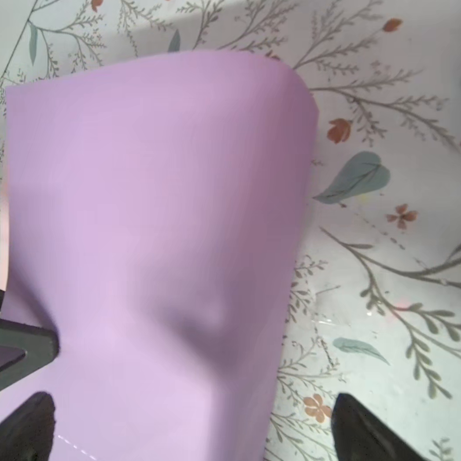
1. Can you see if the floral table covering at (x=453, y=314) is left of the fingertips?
Nope.
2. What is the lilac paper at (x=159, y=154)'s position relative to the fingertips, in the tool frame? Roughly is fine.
1 centimetre to the left, 6 centimetres up, 6 centimetres forward.
